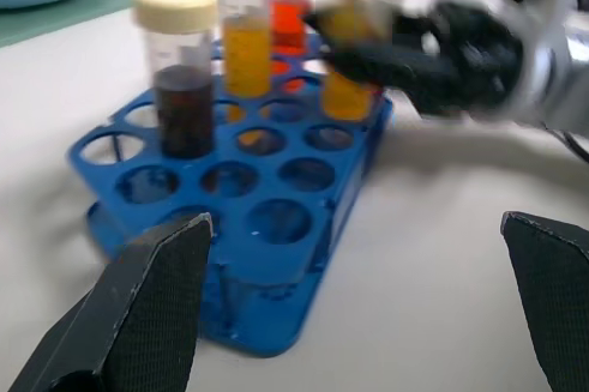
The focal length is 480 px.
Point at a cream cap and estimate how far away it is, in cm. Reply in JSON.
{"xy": [169, 6], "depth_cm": 18.6}
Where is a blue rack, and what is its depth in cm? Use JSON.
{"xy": [280, 181], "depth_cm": 22.5}
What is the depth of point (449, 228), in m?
0.272
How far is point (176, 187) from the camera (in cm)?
22.3
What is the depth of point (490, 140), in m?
0.350
